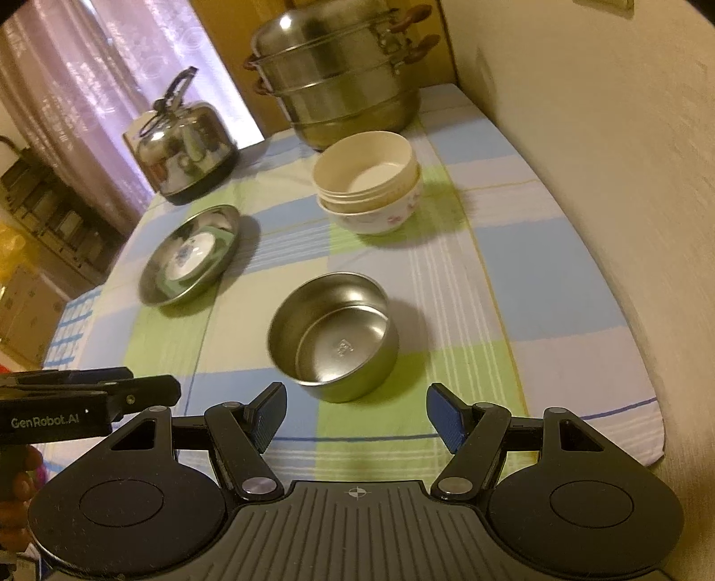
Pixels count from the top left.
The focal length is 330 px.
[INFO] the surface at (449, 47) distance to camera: 0.561 meters
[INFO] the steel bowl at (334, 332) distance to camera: 0.327 meters
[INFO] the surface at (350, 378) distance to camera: 0.247 meters
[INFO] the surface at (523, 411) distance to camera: 0.223 meters
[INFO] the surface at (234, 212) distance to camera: 0.486 meters
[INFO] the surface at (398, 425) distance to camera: 0.253 meters
